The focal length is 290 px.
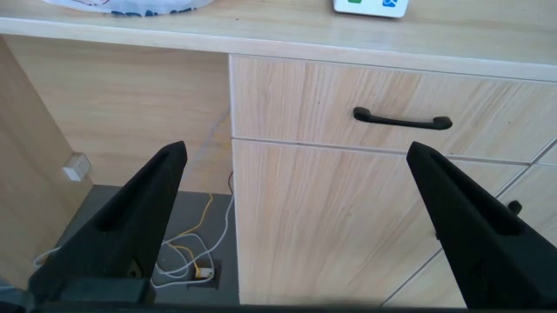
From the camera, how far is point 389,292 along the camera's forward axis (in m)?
0.828

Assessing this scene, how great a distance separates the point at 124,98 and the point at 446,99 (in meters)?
0.977

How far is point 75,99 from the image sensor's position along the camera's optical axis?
1004 millimetres

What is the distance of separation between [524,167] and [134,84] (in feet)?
3.336

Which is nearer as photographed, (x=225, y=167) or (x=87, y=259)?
(x=87, y=259)

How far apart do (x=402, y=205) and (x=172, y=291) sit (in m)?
0.904

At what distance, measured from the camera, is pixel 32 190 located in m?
1.003

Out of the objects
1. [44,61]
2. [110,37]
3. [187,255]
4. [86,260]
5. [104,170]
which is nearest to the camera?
[86,260]

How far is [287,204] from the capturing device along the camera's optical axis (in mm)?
536

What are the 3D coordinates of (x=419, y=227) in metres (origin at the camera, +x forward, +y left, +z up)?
(0.574, -0.282, -0.129)

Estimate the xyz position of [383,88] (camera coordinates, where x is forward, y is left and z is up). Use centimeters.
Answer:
(35.2, -12.9, 8.9)

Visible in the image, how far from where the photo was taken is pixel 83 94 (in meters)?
0.986

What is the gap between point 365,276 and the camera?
75.3 cm

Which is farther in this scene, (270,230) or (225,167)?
(225,167)

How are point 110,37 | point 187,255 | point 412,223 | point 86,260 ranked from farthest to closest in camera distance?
point 187,255
point 412,223
point 110,37
point 86,260

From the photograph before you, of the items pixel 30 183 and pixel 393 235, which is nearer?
pixel 393 235

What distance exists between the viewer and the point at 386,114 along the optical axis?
379 millimetres

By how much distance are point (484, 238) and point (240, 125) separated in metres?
0.346

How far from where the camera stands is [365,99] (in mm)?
365

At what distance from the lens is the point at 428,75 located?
33.7cm

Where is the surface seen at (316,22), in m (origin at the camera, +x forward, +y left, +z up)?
(0.361, -0.049, 0.174)

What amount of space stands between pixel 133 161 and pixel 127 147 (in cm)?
8.1

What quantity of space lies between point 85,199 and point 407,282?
4.268 ft
